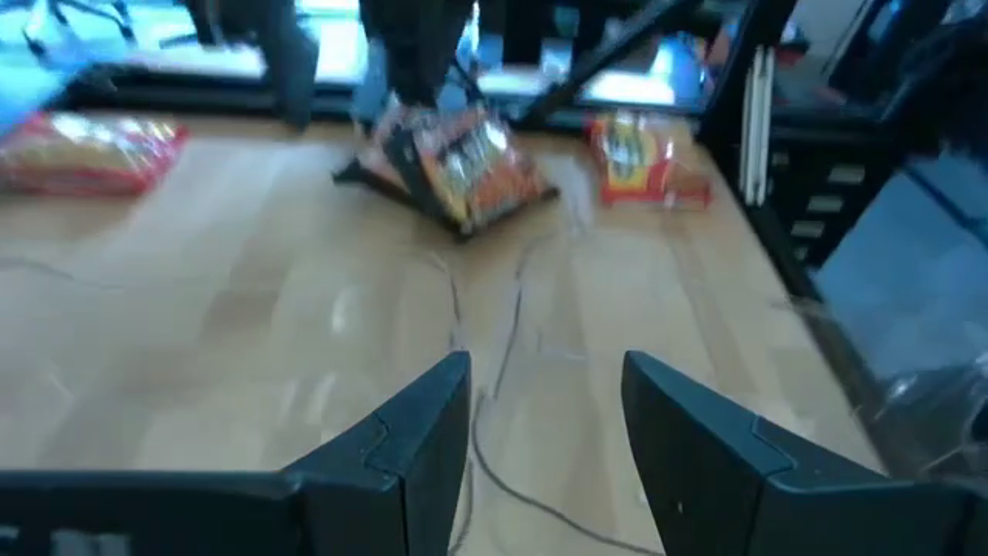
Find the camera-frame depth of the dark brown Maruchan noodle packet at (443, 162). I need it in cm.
Its depth is about 42.4cm.
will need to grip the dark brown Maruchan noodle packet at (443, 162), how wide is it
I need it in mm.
I'd put it at 162mm.
